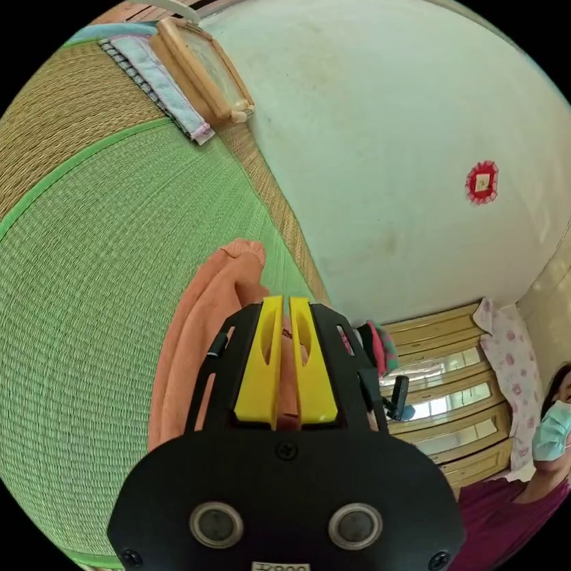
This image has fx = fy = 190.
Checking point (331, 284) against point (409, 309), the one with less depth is point (331, 284).
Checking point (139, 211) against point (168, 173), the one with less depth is point (139, 211).
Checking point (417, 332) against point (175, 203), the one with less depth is point (175, 203).
